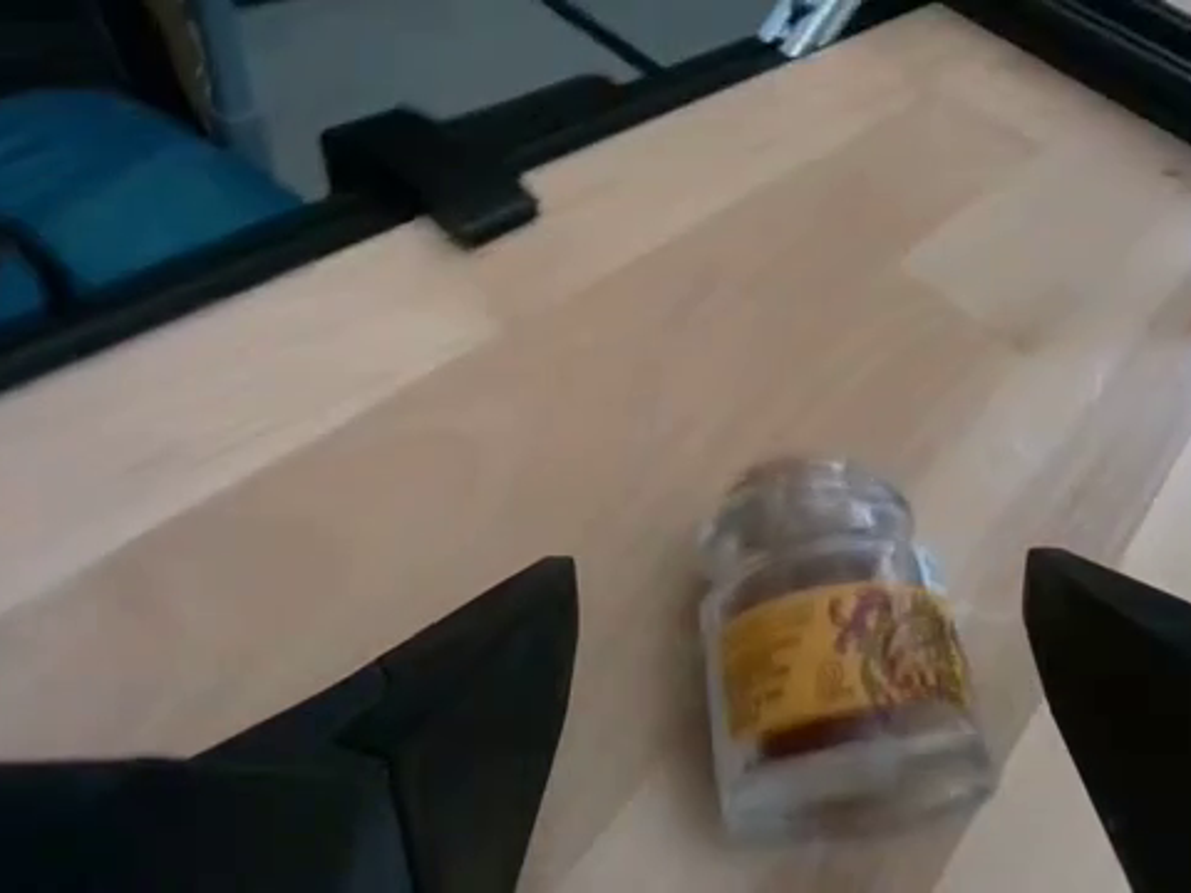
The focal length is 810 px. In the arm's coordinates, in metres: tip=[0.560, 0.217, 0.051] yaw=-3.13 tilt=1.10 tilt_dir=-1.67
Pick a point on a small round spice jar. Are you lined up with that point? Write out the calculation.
Small round spice jar: pixel (834, 631)
Spot straight below the gripper: (766, 627)
Gap right in the picture ≈ 0.009 m
Gap up in the picture ≈ -0.002 m
Picture right, in the arm's axes = (cos(yaw), sin(yaw)) = (cos(-3.13), sin(-3.13)) = (-1.000, -0.012)
Picture up, in the arm's axes = (-sin(yaw), cos(yaw)) = (0.012, -1.000)
Move = gap right × picture right + gap up × picture up = 0.009 × (-1.000, -0.012) + (-0.002) × (0.012, -1.000) = (-0.009, 0.002) m
Target = tip + move = (0.560, 0.217) + (-0.009, 0.002) = (0.551, 0.219) m
Distance to move = √((-0.009)² + 0.002²) = 0.009 m
Lined up (within 0.02 m)? 0.009 < 0.02, so yes
